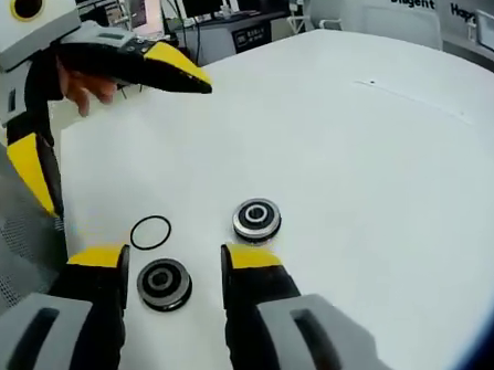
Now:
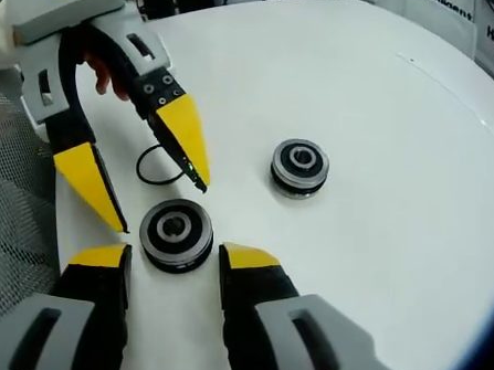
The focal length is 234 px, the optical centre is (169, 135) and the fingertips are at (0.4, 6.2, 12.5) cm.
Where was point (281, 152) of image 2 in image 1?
[239, 214]
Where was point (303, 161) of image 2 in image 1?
[257, 216]
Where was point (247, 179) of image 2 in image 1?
[216, 236]
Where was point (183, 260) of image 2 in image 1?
[169, 301]
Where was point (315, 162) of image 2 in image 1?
[267, 215]
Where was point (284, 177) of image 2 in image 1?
[243, 232]
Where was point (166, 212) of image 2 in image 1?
[154, 269]
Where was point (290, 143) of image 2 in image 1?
[246, 204]
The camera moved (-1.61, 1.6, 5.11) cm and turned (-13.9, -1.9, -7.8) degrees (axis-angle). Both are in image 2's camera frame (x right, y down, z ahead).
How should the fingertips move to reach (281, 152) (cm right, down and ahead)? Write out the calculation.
Match in image 1: (239, 214)
Lens distortion: too large to triangulate
Depth by eye ≈ 14.7 cm
Right of the camera ≈ 7.7 cm
Down from the camera ≈ 1.2 cm
From the fingertips = (right, down, depth) - fingertips = (7.7, 1.2, 14.7) - (0.4, 6.2, 12.5) = (7.3, -5.0, 2.2) cm
Would closing now pinch that exact spot? no
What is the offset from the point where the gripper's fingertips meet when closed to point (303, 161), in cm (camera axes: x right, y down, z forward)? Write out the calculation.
Match in image 1: (257, 216)
Lens distortion: too large to triangulate
Depth by eye ≈ 13.8 cm
Right of the camera ≈ 9.0 cm
Down from the camera ≈ 1.8 cm
From the fingertips = (right, down, depth) - fingertips = (9.0, 1.8, 13.8) - (0.4, 6.2, 12.5) = (8.6, -4.4, 1.3) cm
Would closing now pinch that exact spot? no
